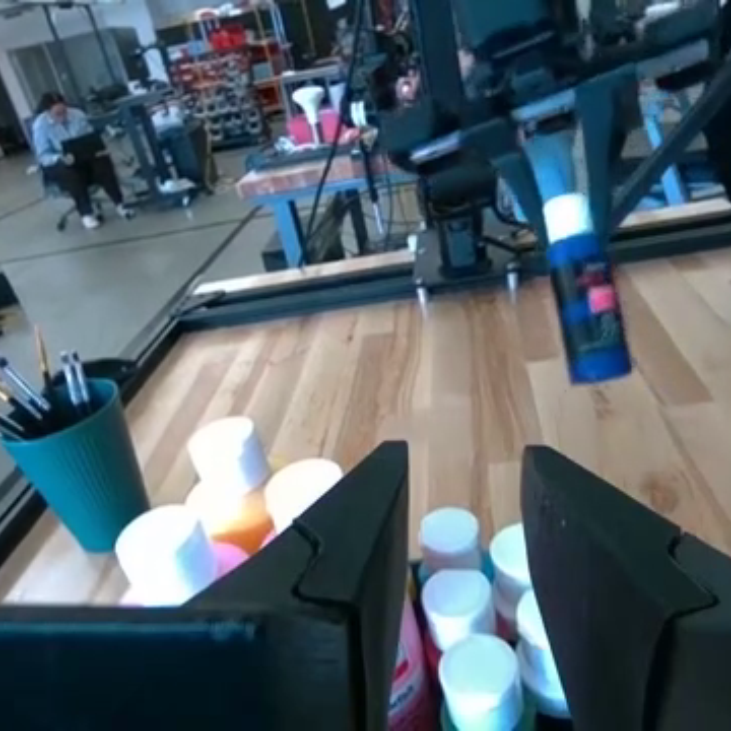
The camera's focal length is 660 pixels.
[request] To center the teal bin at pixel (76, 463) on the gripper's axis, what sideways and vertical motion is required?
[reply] 23.0 centimetres to the left, then 15.0 centimetres down.
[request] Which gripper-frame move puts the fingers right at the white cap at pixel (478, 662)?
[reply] 1.3 centimetres to the right, then 11.1 centimetres down, then 7.6 centimetres forward.
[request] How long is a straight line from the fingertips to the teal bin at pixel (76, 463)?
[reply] 39.8 centimetres.
